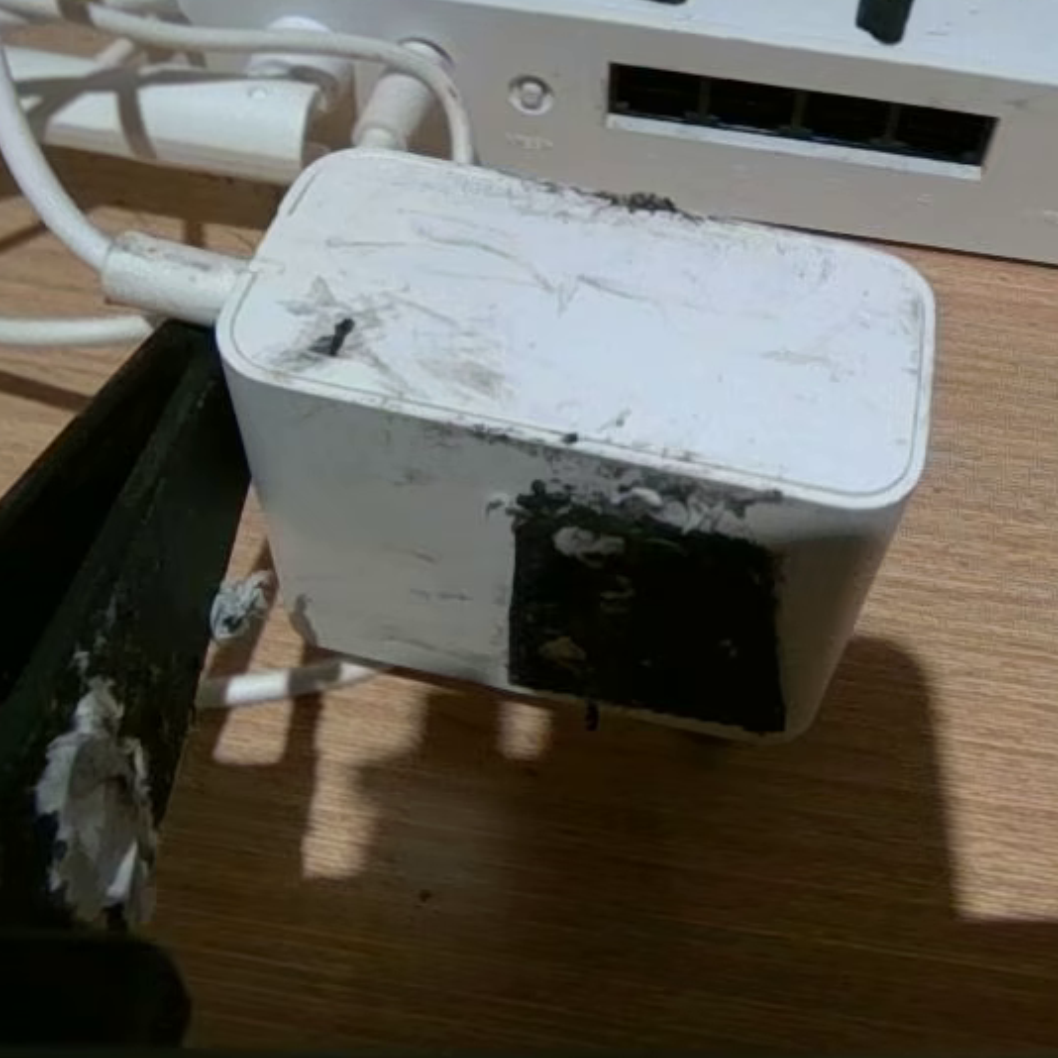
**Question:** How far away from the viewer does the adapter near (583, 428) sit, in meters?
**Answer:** 0.088

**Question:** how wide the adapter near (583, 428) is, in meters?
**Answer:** 0.050

